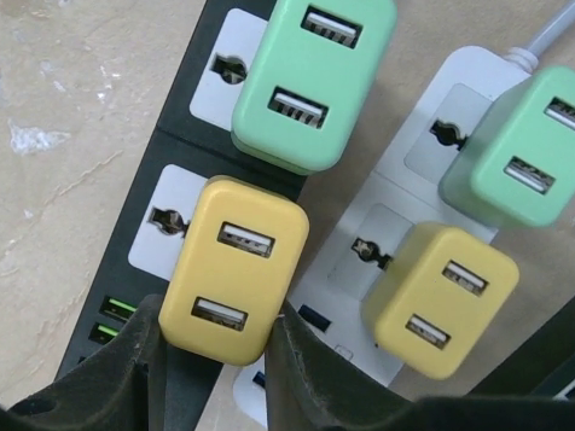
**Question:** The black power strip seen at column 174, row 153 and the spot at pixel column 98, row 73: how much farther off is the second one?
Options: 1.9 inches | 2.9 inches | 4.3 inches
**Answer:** 2.9 inches

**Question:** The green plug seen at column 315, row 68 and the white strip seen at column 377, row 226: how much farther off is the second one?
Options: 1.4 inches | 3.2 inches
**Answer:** 3.2 inches

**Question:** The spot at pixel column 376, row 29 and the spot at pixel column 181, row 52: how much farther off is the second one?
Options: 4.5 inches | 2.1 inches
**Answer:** 4.5 inches

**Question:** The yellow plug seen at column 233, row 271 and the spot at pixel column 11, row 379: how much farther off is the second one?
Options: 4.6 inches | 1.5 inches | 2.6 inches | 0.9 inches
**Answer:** 4.6 inches

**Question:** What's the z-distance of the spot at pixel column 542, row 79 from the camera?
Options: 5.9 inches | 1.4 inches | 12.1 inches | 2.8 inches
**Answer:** 5.9 inches

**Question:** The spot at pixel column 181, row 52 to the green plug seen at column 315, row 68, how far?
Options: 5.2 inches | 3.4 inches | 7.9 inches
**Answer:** 5.2 inches

